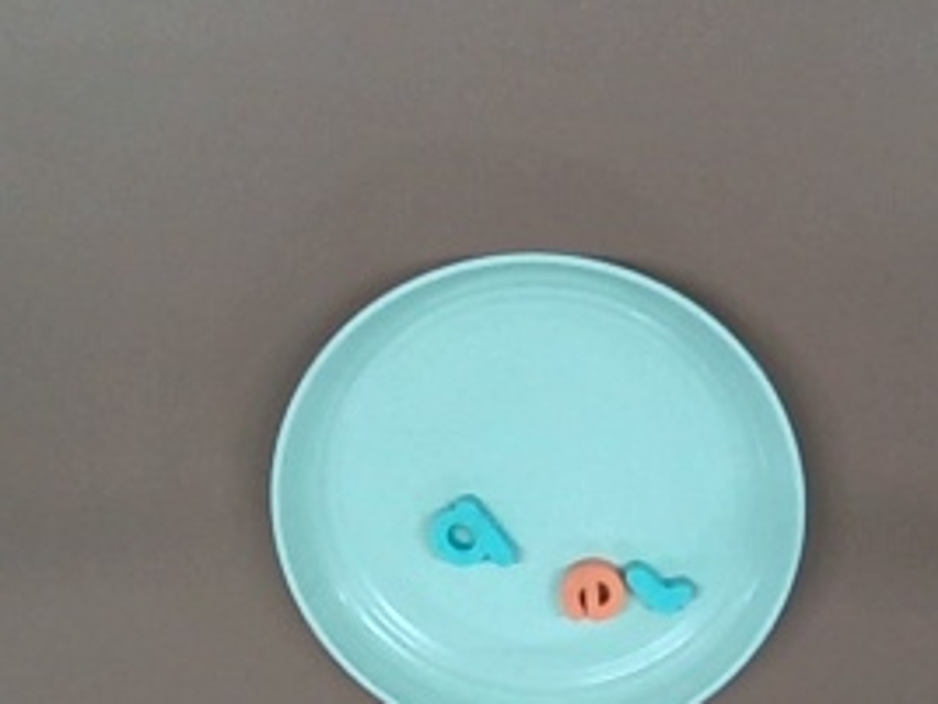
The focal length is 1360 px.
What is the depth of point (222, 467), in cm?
52.9
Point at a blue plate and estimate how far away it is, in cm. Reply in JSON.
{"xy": [554, 390], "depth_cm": 51.1}
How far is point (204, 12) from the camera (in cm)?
46.8
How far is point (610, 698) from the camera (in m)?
0.546
